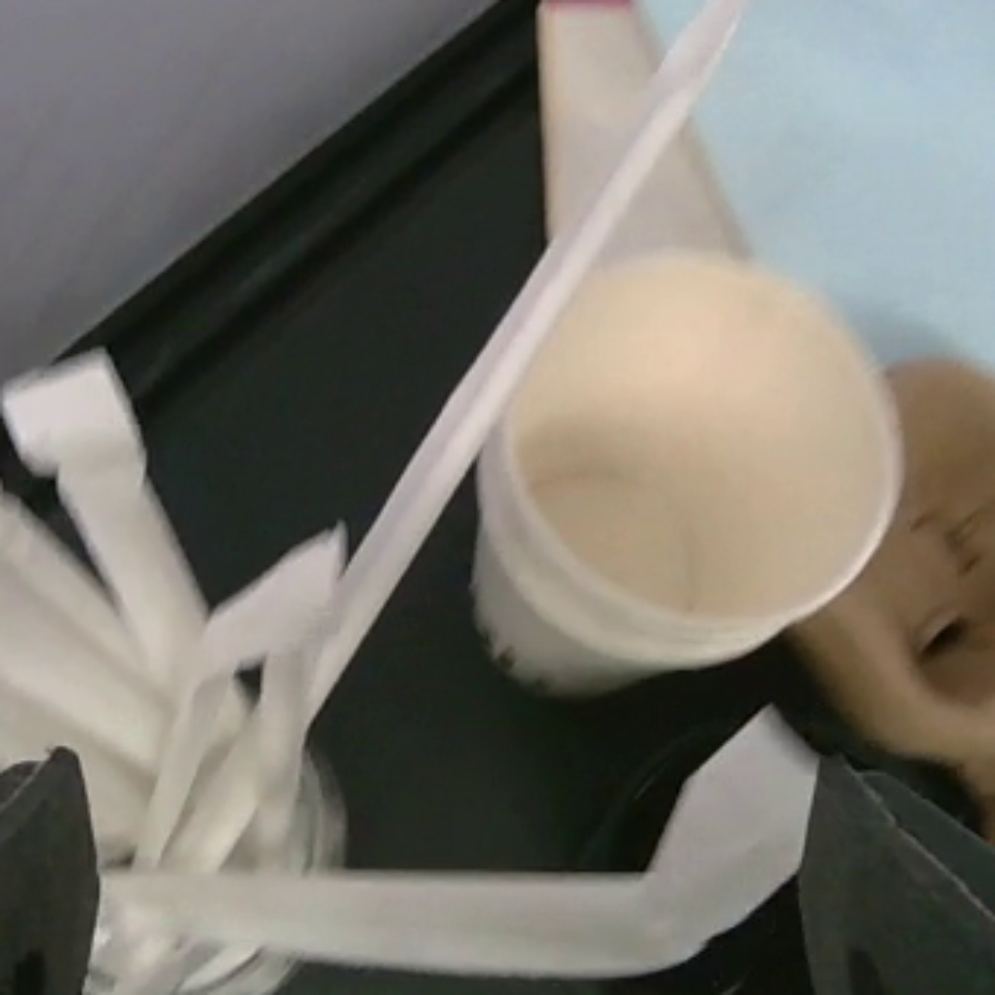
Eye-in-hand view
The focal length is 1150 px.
What's the horizontal offset of the cup at (692, 466) from the tool tip in this view? No need to be exact.
0.07 meters to the right
In gripper-forward terms, how far away is the cup at (692, 466) from the tips? No need to be exact.
Approx. 0.22 meters
